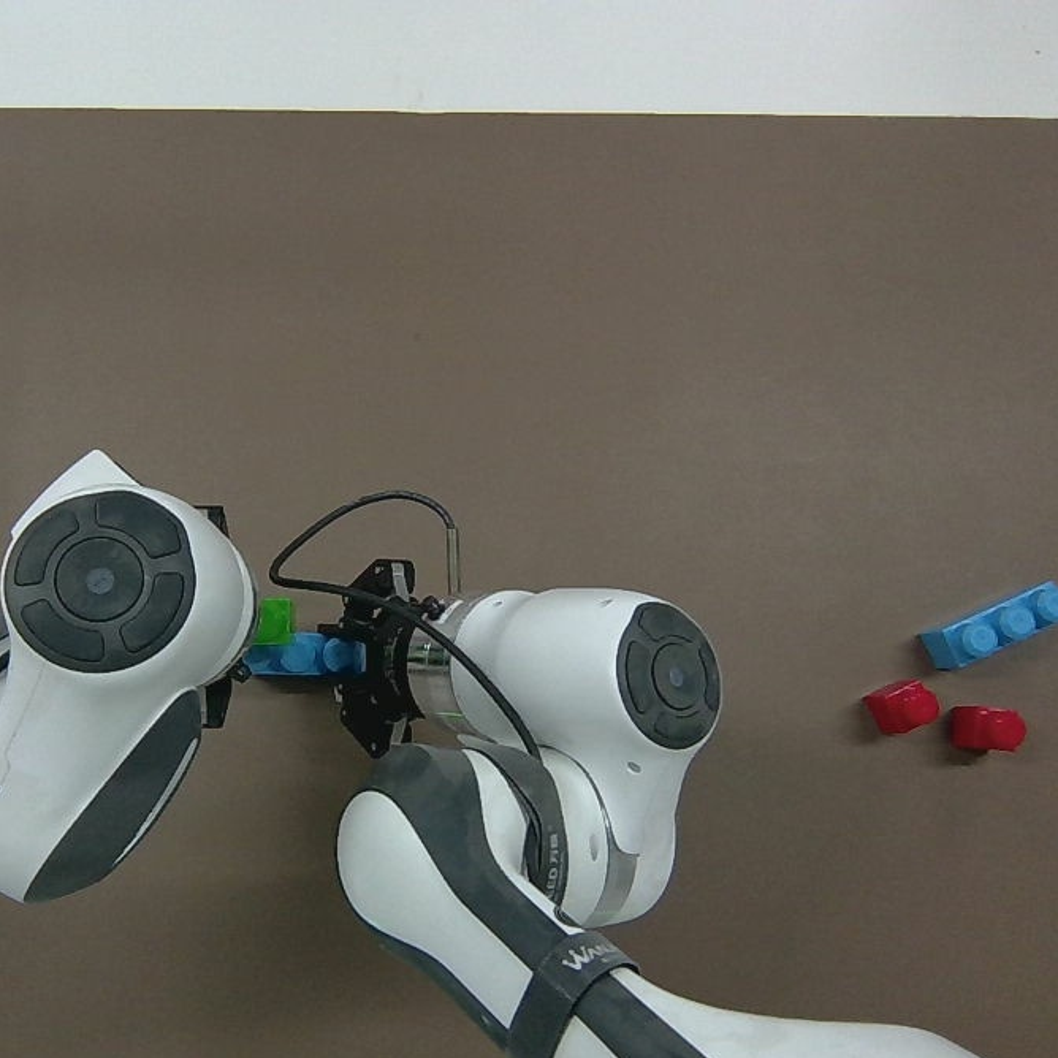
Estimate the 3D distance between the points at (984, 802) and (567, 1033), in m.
0.569
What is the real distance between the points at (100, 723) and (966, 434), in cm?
75.2
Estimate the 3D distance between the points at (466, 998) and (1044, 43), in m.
0.925
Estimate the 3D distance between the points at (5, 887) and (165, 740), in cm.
8.6
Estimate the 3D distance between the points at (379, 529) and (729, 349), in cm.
31.9
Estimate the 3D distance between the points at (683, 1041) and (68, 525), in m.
0.297
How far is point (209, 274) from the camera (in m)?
0.886
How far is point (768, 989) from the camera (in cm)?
82.2
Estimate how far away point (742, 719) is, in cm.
84.6
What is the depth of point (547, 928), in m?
0.443
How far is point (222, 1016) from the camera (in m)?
0.817
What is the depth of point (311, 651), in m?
0.787
